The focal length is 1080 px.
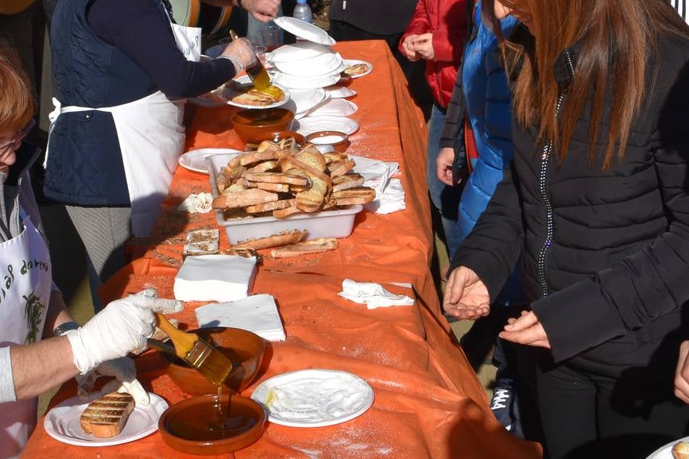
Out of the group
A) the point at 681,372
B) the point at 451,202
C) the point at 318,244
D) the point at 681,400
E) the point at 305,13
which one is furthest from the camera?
the point at 305,13

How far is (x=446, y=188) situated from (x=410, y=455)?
2.20 meters

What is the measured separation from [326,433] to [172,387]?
42 cm

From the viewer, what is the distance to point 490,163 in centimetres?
357

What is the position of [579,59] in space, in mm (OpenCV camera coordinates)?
(519, -374, 2351)

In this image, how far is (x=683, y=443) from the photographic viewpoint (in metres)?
1.79

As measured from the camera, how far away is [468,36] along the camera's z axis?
4339mm

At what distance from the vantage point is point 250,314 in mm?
2836

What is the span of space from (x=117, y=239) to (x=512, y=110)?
1.76m

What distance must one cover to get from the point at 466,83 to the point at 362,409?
1.57 m

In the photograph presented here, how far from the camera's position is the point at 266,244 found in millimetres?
3254

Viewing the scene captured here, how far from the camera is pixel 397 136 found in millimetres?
4320

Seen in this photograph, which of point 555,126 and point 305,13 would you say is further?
point 305,13

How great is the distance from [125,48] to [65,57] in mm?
224

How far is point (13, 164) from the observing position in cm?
272

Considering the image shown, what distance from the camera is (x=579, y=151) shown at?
8.10 ft

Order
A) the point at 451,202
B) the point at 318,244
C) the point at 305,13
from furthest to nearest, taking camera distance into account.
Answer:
the point at 305,13 > the point at 451,202 > the point at 318,244

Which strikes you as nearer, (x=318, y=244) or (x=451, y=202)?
(x=318, y=244)

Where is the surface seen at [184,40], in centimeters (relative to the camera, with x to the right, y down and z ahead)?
(-62, -74, 422)

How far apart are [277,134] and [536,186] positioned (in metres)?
1.62

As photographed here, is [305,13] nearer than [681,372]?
No

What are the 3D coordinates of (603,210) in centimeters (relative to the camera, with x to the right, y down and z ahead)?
(60, -4, 250)

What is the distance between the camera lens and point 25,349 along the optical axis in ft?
7.59
